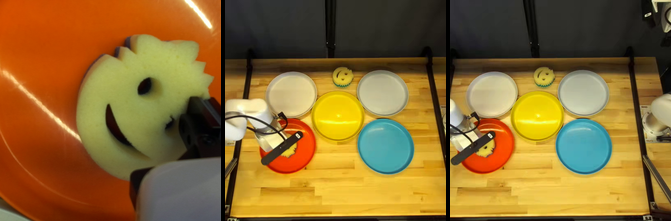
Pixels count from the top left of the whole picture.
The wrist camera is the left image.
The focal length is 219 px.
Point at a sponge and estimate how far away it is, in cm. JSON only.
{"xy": [142, 118], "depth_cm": 15.9}
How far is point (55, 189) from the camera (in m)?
0.20
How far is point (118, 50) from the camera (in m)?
0.15
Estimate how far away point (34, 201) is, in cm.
18.9
